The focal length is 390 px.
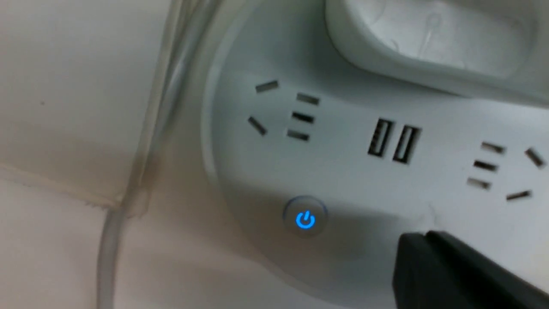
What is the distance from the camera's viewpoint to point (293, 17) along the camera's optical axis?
12.1 centimetres

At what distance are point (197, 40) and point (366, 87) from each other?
6.1cm

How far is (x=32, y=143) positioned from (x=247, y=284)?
10.2 centimetres

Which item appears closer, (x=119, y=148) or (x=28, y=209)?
(x=119, y=148)

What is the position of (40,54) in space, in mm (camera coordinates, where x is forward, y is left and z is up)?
(121, 75, 33)

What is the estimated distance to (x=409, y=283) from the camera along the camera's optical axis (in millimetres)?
89

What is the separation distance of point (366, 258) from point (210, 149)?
67 mm

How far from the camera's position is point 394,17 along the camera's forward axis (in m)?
0.120

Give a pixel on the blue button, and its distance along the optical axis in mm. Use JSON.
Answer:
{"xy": [306, 219], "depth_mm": 135}

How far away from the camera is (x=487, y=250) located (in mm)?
134

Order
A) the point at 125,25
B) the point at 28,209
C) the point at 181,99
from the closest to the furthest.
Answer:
the point at 125,25 → the point at 181,99 → the point at 28,209

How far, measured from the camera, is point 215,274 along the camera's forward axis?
17.6cm

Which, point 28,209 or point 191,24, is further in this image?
point 28,209

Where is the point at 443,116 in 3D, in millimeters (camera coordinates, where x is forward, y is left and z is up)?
(124, -51, 14)

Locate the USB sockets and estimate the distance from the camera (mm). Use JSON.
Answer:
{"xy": [406, 145], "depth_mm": 128}

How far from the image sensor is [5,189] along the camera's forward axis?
173mm

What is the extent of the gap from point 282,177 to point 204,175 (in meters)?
0.047

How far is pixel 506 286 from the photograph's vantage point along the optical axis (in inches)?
3.10

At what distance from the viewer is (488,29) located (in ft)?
0.393
